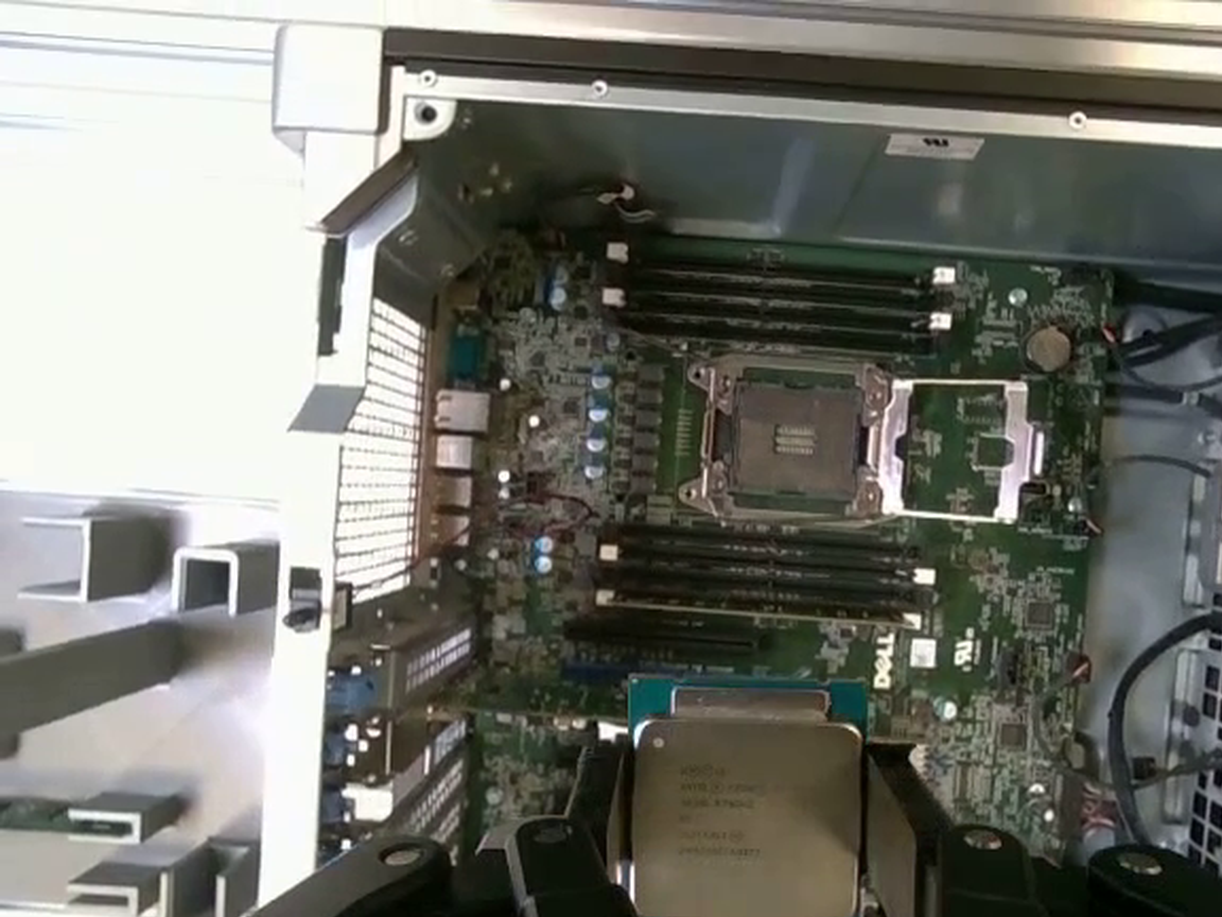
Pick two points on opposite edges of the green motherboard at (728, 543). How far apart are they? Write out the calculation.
Physical size ≈ 30.1 cm
Edge pixels: (442, 525), (1086, 566)
Size in pixels = √((1086 − 442)² + (566 − 525)²) = 645 px
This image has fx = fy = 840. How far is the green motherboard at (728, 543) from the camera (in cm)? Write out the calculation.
Depth = focal length × physical size / size in pixels = 840 × 30.1 / 645 = 39.2 cm
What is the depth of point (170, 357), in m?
0.42
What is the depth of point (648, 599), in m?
0.39
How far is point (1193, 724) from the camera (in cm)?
40.4
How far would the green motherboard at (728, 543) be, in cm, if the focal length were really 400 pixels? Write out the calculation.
Depth = focal length × physical size / size in pixels = 400 × 30.1 / 645 = 18.7 cm
